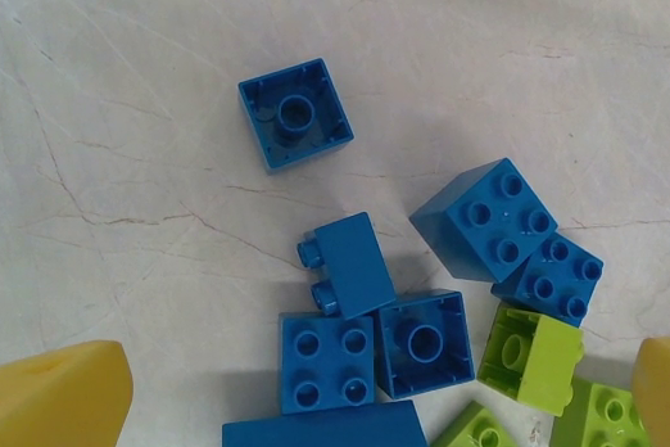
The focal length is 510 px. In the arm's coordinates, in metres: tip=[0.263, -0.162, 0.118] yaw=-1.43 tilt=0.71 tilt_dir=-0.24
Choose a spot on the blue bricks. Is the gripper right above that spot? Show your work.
Blue bricks: at (321, 361)
Spot straight below the gripper: (305, 325)
Offset right in the image ≈ 0.005 m
Offset up in the image ≈ -0.012 m
Image right, in the arm's axes = (cos(yaw), sin(yaw)) = (cos(-1.43), sin(-1.43)) = (0.140, -0.990)
Image up, in the arm's axes = (-sin(yaw), cos(yaw)) = (0.990, 0.140)
Move = offset right × image right + offset up × image up = 0.005 × (0.140, -0.990) + (-0.012) × (0.990, 0.140) = (-0.011, -0.007) m
New position = tip + move = (0.263, -0.162) + (-0.011, -0.007) = (0.252, -0.169) m
Length of the move = √((-0.011)² + (-0.007)²) = 0.013 m
Lined up (within 0.02 m)? 0.013 < 0.02, so yes
